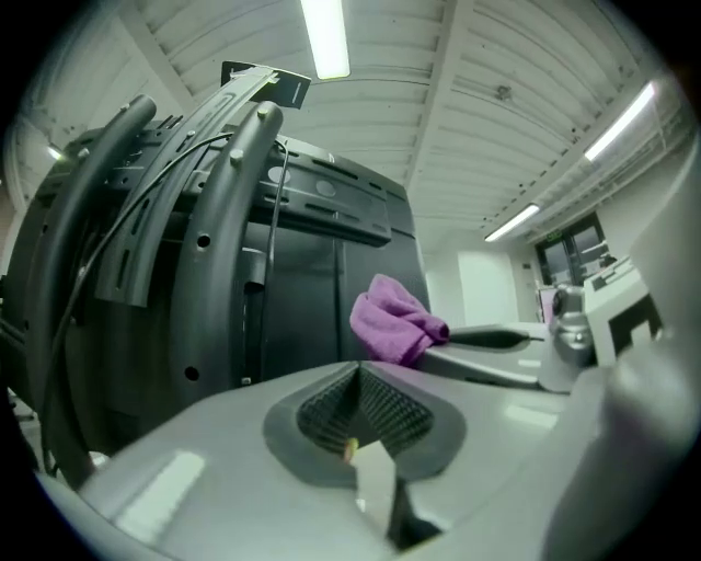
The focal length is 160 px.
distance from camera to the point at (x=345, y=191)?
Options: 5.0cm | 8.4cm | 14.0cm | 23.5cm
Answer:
23.5cm
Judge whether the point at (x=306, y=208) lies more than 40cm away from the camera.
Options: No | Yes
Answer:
No
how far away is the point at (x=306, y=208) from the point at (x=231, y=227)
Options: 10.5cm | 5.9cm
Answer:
10.5cm
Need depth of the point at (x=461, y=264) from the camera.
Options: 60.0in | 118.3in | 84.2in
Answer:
118.3in
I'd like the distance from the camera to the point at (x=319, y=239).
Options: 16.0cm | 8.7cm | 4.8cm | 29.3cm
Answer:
29.3cm
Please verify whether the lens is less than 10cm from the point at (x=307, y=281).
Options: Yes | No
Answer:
No
